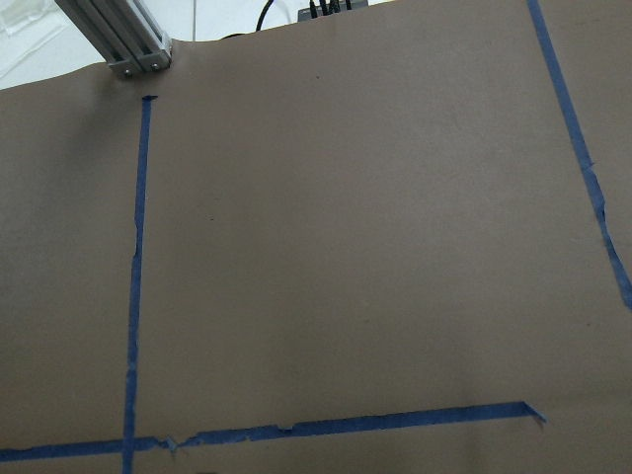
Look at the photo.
| depth to the spot at pixel (x=39, y=420) | 390 mm |
| the spot at pixel (x=577, y=36) distance from lens | 418 mm |
| est. distance the spot at pixel (x=39, y=420) to the spot at pixel (x=228, y=204) | 246 mm |
| farther from viewpoint the spot at pixel (x=24, y=31) vs the spot at pixel (x=184, y=388) | The spot at pixel (x=24, y=31) |
| more distant: the spot at pixel (x=485, y=290) or the spot at pixel (x=183, y=107) | The spot at pixel (x=183, y=107) |
